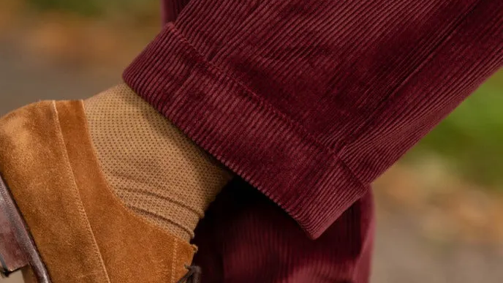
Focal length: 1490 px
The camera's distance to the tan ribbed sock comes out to 865 millimetres.
